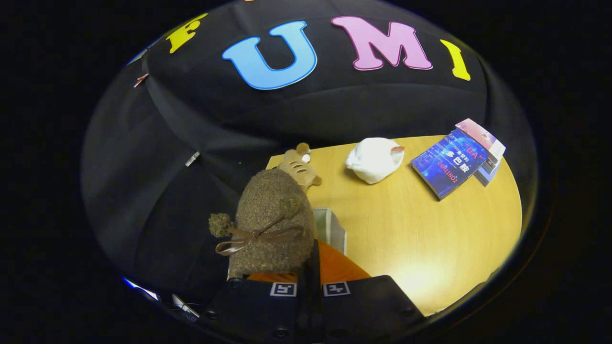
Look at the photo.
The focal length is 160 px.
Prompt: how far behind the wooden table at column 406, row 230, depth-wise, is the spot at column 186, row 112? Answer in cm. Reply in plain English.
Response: The extra depth of the spot at column 186, row 112 over the wooden table at column 406, row 230 is 23.1 centimeters.

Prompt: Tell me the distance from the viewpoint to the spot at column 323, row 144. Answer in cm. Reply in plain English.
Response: The camera is separated from the spot at column 323, row 144 by 72.7 centimeters.

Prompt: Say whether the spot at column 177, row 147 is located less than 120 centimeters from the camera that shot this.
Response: Yes.

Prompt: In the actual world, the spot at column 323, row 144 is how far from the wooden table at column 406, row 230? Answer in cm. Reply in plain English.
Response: As the crow flies, the spot at column 323, row 144 to the wooden table at column 406, row 230 is 55.2 centimeters.

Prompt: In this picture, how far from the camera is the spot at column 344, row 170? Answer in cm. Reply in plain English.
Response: The depth of the spot at column 344, row 170 is 55.5 centimeters.

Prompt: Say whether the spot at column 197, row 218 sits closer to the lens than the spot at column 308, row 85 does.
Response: No.

